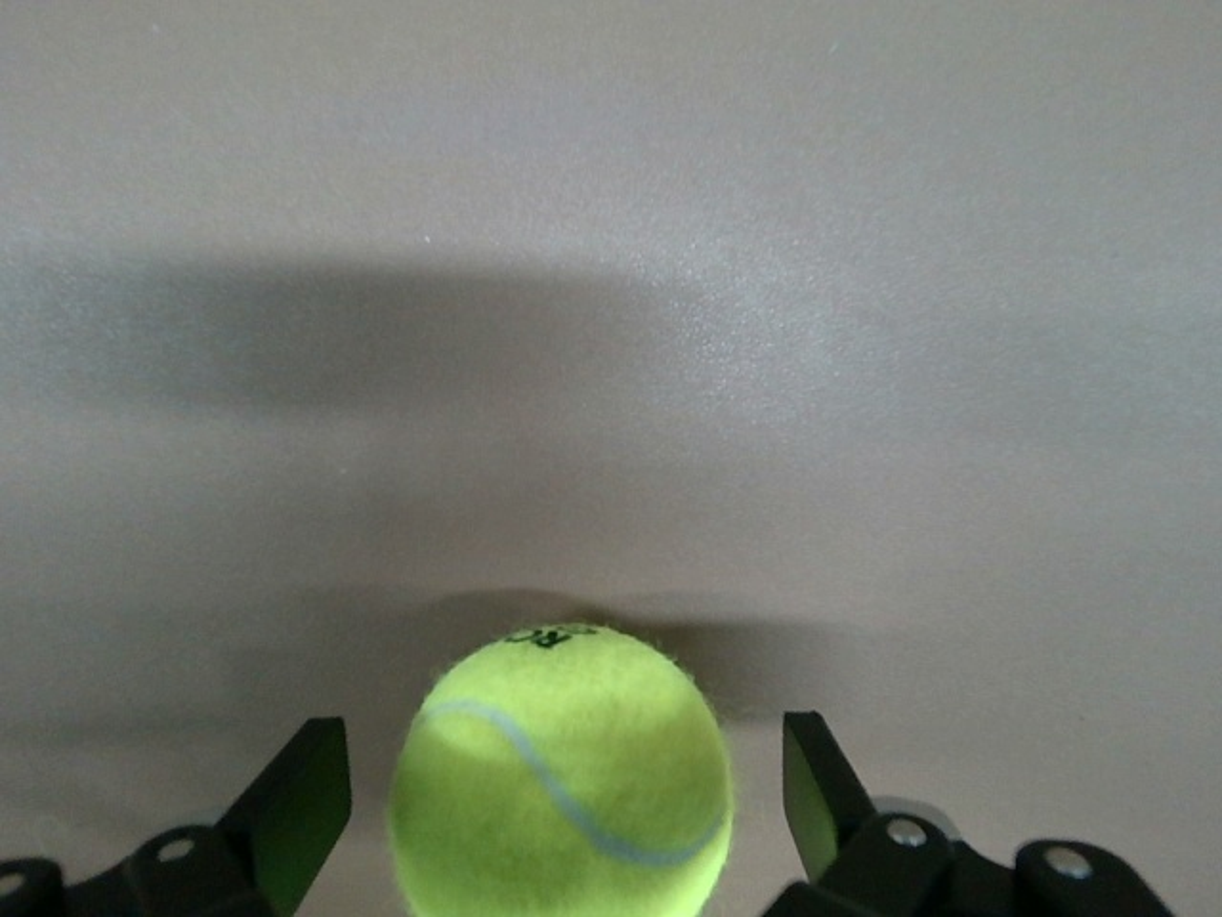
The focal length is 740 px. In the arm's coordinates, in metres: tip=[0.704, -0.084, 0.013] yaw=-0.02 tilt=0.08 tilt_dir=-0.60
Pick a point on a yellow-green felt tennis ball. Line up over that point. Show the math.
Yellow-green felt tennis ball: pixel (562, 767)
Going straight down, the gripper lands at: (566, 730)
Offset right in the picture ≈ -0.001 m
Offset up in the picture ≈ 0.014 m, ignoring height (the point only appears below the landing spot because of the viewpoint)
Picture right, in the arm's axes = (cos(yaw), sin(yaw)) = (cos(-0.02), sin(-0.02)) = (1.000, -0.020)
Picture up, in the arm's axes = (-sin(yaw), cos(yaw)) = (0.020, 1.000)
Move = offset right × picture right + offset up × picture up = -0.001 × (1.000, -0.020) + 0.014 × (0.020, 1.000) = (-0.001, 0.014) m
New position = tip + move = (0.704, -0.084) + (-0.001, 0.014) = (0.703, -0.070) m
Distance to move = √((-0.001)² + 0.014²) = 0.014 m
Lined up to begin with (within 0.02 m)? 0.014 < 0.02, so yes
